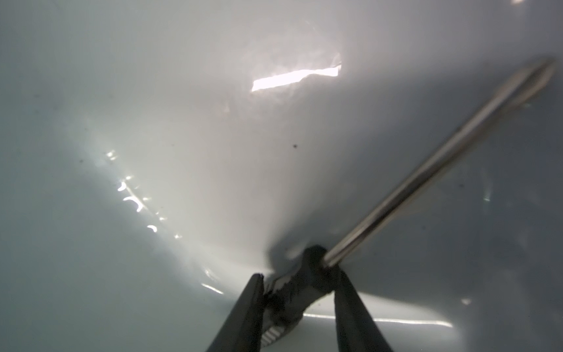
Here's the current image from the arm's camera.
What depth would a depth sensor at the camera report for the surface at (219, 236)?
In this image, the depth of the surface at (219, 236) is roughly 106 mm.
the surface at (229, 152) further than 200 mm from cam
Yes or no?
no
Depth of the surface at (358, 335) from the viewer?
In camera coordinates, the surface at (358, 335) has a depth of 67 mm.
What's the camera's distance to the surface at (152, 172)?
Seen from the camera, the surface at (152, 172) lies at a depth of 95 mm.
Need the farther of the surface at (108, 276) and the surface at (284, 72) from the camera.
Depth comparison of the surface at (108, 276) and the surface at (284, 72): the farther is the surface at (108, 276).
